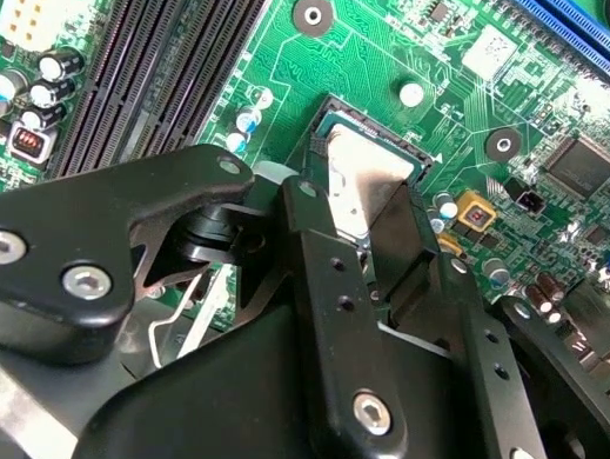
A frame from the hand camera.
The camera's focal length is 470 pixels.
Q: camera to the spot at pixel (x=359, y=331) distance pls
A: 7.6 cm.
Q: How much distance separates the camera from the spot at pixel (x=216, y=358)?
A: 7.0 cm.
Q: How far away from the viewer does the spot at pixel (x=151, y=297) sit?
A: 19.1 cm.
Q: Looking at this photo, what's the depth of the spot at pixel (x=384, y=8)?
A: 13.3 cm.
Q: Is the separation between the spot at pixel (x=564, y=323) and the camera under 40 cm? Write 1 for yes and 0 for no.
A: 1
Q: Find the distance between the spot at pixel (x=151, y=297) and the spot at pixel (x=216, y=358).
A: 13.1 cm.
